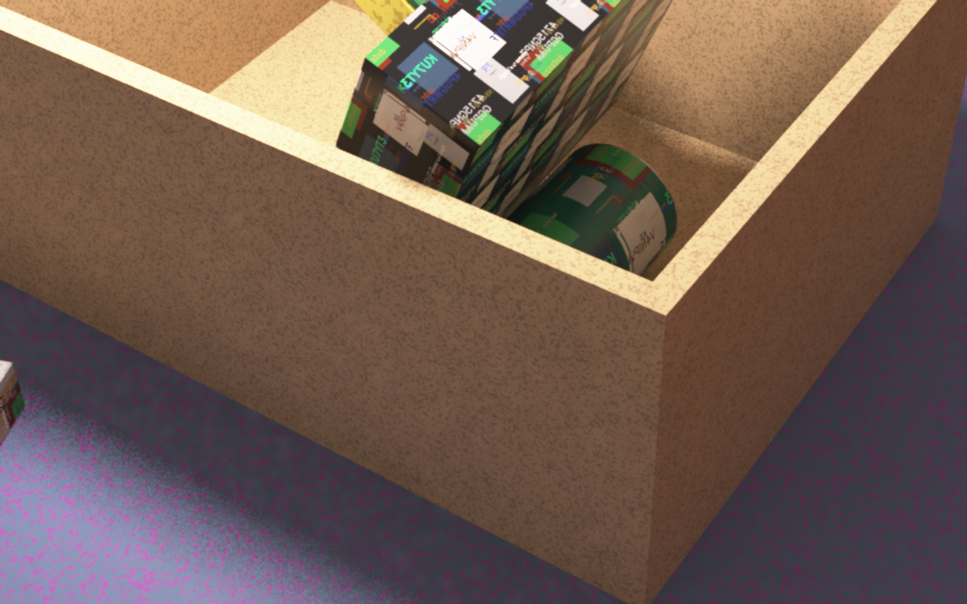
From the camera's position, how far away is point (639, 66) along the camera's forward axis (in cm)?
93.3

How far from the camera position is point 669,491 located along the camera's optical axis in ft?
2.234

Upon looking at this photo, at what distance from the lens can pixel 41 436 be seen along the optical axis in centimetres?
79.3

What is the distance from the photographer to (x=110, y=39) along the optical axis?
89.2 centimetres

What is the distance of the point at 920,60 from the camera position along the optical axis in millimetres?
752

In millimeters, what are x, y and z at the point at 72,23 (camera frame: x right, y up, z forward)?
(-206, 140, 863)

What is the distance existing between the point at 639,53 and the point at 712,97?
0.082 m

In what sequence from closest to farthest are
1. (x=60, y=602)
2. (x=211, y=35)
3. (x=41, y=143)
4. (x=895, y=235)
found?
1. (x=60, y=602)
2. (x=41, y=143)
3. (x=895, y=235)
4. (x=211, y=35)

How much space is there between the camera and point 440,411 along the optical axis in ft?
2.343

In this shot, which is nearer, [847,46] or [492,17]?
[492,17]

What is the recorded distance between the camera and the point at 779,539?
0.741 metres

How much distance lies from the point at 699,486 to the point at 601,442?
0.231ft

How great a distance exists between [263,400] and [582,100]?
201 millimetres

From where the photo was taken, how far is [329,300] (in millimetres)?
713

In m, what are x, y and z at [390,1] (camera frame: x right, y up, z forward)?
(-0.043, 0.140, 0.803)

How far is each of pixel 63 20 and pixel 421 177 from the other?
27.4 cm

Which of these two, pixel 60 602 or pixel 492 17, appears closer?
pixel 492 17
